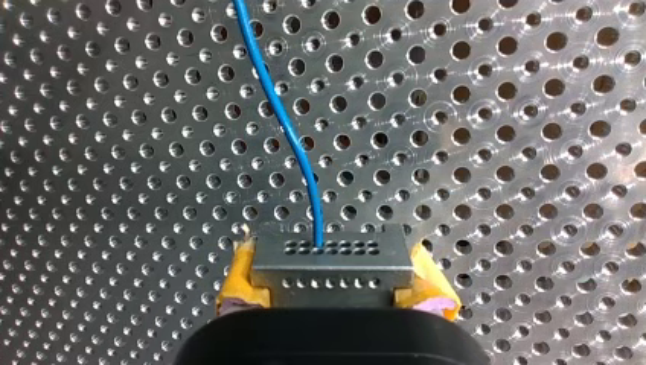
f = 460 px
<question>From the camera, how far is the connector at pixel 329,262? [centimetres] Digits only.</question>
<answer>12.6</answer>
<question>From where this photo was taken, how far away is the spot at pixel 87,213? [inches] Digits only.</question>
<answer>12.1</answer>
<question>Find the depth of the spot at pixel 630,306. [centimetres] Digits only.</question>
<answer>23.3</answer>
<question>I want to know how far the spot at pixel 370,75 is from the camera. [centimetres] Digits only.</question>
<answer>22.7</answer>
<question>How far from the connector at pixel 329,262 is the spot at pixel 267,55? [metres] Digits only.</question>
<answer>0.147</answer>
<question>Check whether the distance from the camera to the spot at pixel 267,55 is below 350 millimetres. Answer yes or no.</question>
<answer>Yes</answer>
